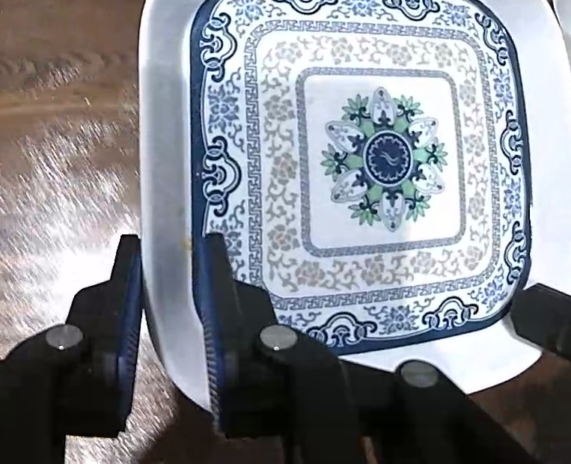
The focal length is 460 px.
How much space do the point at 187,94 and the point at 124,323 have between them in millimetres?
69

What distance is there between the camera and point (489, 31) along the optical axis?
5.64 inches

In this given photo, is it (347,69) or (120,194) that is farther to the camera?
(120,194)

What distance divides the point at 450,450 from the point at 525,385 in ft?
0.765

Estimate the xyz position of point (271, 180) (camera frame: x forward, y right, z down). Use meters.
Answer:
(0.128, -0.004, -0.014)

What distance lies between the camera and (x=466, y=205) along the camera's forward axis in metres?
0.143

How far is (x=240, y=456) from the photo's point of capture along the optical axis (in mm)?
201

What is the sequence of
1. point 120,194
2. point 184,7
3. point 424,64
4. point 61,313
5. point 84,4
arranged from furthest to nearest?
point 84,4 > point 120,194 > point 61,313 > point 424,64 > point 184,7

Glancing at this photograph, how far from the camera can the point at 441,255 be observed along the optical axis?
14.2cm

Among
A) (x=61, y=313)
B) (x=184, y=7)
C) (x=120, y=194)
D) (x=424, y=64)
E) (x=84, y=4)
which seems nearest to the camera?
(x=184, y=7)

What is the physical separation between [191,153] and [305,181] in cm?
3.3

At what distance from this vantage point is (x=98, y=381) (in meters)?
0.071

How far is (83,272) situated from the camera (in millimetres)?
209

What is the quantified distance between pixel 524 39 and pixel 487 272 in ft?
0.269

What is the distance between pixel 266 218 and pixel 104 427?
0.244 ft

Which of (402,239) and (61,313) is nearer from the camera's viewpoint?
(402,239)

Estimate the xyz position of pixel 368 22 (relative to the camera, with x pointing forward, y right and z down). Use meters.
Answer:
(0.135, 0.029, -0.065)

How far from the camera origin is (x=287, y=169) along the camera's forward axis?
12.9 centimetres

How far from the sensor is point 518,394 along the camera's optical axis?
0.243 metres

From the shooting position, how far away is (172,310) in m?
0.121

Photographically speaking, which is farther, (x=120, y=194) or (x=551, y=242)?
(x=120, y=194)

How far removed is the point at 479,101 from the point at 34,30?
264 mm

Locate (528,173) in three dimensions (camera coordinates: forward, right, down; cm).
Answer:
(14.8, 8.9, -1.6)
